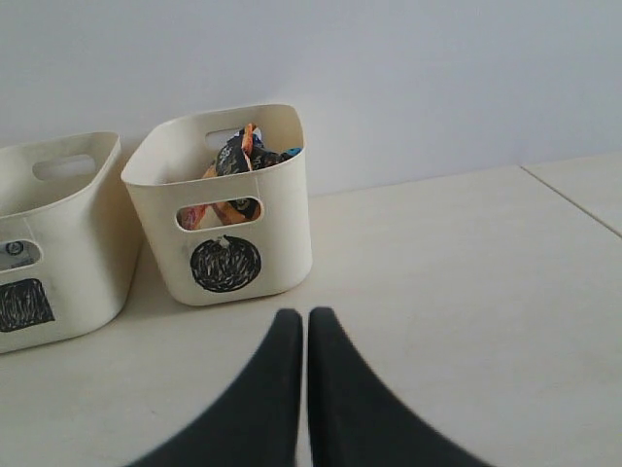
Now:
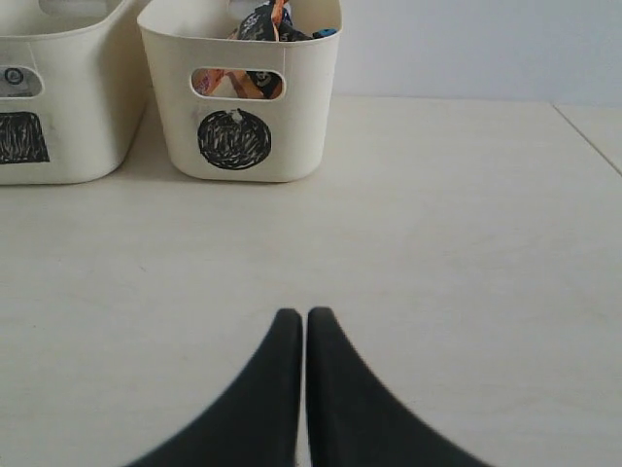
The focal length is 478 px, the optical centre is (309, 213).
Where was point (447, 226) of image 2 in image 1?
[443, 306]
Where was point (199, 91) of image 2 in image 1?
[187, 226]
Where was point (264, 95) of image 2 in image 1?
[246, 218]
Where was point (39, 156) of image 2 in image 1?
[44, 316]
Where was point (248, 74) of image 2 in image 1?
[228, 202]
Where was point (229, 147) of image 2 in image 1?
[222, 271]
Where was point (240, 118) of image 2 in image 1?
[227, 243]
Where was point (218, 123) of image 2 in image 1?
[207, 251]
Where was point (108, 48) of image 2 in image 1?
[98, 205]
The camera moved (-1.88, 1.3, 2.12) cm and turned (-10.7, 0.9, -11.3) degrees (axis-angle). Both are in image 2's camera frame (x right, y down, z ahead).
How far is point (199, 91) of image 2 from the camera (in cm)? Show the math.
In image 1: (187, 226)
Lens distortion: small
Without the rotation = (187, 226) rotated by (10.7, -0.9, 11.3) degrees = (186, 111)
Disparity in y = 111 - 91 = 20 px
Pixels from centre = 111 - 213 = -102 px
Depth = (focal length * move down - pixels from centre * move ahead) / disparity = (478 * 1.3 - (-102) * 2.12) / 20 = (621.4 - (-216.24)) / 20 = 837.64 / 20 = 41.9 cm
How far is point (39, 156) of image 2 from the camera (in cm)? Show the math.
In image 1: (44, 316)
Lens distortion: small
Without the rotation = (44, 316) rotated by (10.7, -0.9, 11.3) degrees = (31, 172)
Disparity in y = 172 - 156 = 16 px
Pixels from centre = 172 - 213 = -41 px
Depth = (focal length * move down - pixels from centre * move ahead) / disparity = (478 * 1.3 - (-41) * 2.12) / 16 = (621.4 - (-86.92)) / 16 = 708.32 / 16 = 44.3 cm
